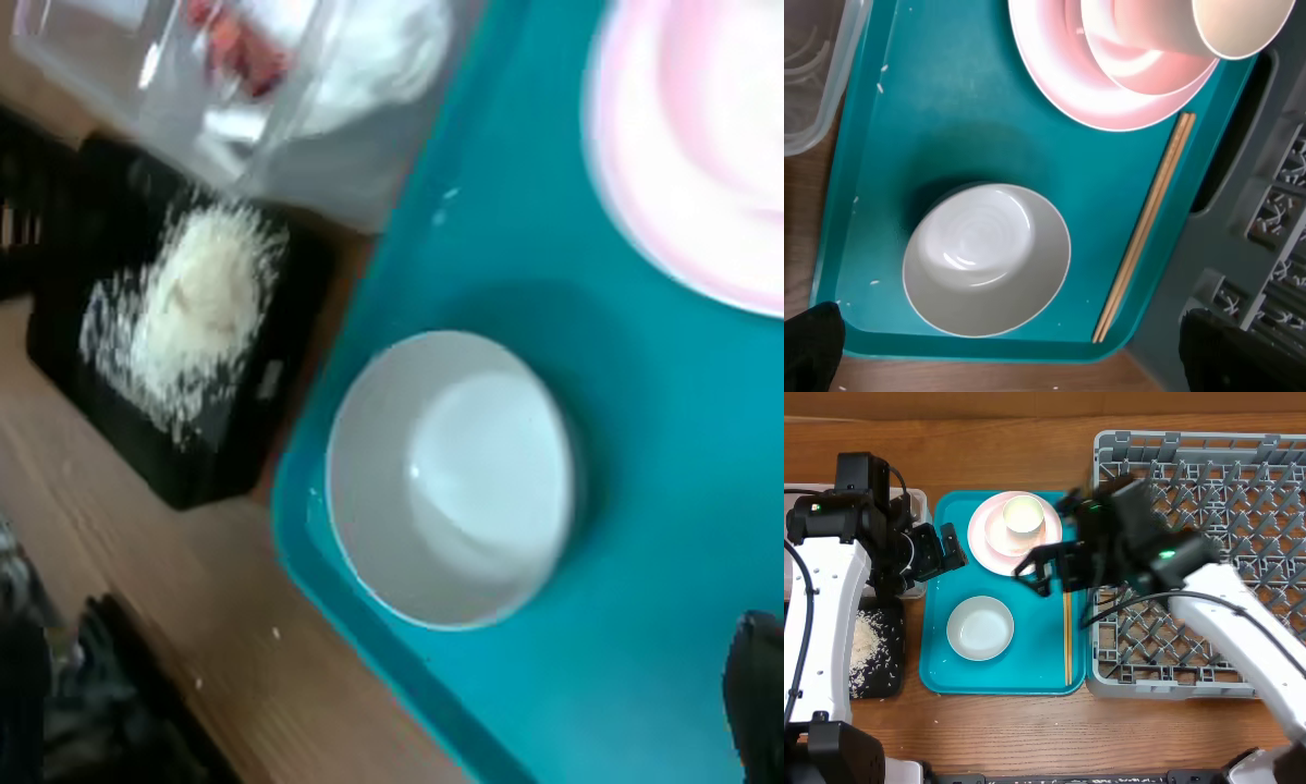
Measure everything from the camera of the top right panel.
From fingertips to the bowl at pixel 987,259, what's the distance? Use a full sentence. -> The bowl at pixel 987,259 is located 20.1 centimeters from the end effector's fingertips.
